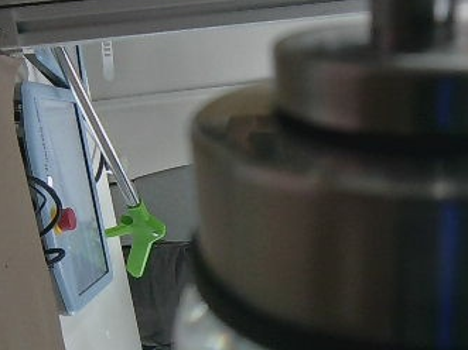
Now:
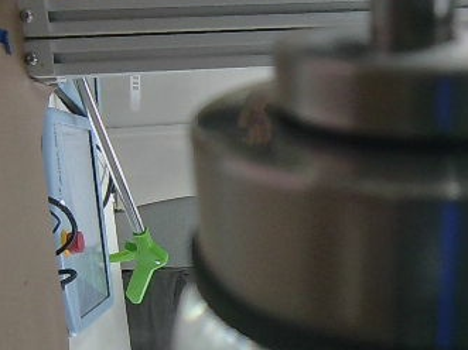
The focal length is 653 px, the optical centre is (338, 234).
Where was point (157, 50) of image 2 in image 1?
[127, 13]
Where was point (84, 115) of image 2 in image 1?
[67, 87]
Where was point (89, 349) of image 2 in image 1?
[91, 326]
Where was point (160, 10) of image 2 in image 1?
out of view
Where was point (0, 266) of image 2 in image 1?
out of view
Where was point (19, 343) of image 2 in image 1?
[3, 331]
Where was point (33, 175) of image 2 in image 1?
[6, 154]
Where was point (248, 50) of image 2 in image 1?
[223, 7]
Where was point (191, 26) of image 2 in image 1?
out of view
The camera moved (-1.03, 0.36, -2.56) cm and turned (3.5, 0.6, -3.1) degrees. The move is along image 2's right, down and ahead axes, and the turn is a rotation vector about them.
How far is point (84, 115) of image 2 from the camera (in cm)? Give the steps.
Same point in image 1: (67, 87)
Lens distortion: small
Without the rotation = (67, 87) rotated by (-3.5, -0.6, 3.1) degrees = (70, 113)
Shift in x = 70 − 84 = -14 px
Pixels from centre = 70 − 338 = -268 px
Depth = (focal length × move right − pixels from centre × move ahead) ÷ shift = (653 × (-1.03) − (-268) × (-2.56)) ÷ (-14) = (-672.59 − 686.08) ÷ (-14) = -1358.67 ÷ (-14) = 97.0 cm
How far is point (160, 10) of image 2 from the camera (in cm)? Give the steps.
Same point in image 1: out of view, so can't triangulate
Depth by eye ≈ 52.1 cm
